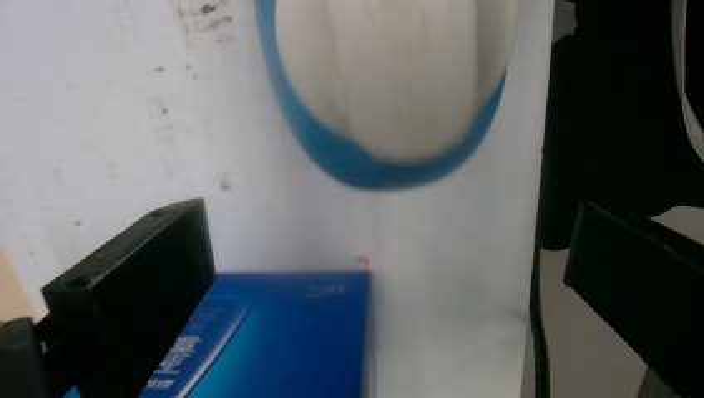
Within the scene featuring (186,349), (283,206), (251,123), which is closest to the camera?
(186,349)

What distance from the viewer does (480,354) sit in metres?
0.341

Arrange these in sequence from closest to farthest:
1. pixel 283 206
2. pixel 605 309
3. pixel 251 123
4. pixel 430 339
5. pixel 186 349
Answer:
pixel 605 309 < pixel 186 349 < pixel 251 123 < pixel 283 206 < pixel 430 339

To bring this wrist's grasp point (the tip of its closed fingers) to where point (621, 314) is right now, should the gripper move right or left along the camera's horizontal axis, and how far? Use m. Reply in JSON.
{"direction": "right", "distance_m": 0.049}

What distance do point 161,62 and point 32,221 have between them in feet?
0.695

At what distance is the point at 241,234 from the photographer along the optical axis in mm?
320

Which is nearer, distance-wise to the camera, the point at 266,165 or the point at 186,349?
the point at 186,349

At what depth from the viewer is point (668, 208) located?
381 mm

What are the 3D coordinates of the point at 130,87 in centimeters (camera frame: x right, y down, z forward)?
(-17.5, -8.9, 28.3)

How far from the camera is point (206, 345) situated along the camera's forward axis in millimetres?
248

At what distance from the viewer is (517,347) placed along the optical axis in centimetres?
33.4

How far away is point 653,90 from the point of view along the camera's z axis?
1.090 ft

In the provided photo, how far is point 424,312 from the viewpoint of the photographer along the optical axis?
1.086ft

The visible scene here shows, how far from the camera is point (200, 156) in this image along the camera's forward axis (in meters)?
0.298

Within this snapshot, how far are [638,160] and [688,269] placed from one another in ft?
1.191

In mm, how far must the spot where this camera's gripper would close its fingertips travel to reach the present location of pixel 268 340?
177

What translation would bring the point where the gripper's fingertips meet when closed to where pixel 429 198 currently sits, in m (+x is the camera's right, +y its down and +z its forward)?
(0.053, -0.007, 0.179)

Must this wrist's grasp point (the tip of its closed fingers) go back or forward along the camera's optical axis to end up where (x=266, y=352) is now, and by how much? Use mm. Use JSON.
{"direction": "forward", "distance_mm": 125}

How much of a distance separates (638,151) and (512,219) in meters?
0.170

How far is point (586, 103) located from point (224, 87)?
34.0cm

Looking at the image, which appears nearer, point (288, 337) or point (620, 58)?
point (288, 337)

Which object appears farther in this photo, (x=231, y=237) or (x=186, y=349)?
(x=231, y=237)

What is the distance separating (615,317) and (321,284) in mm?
246

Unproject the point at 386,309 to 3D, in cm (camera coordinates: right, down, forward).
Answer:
(3.3, 10.3, 33.4)

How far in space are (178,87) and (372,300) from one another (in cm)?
24.1

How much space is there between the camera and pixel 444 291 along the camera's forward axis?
0.321 metres

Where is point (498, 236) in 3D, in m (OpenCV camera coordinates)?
(0.123, 0.031, 0.297)
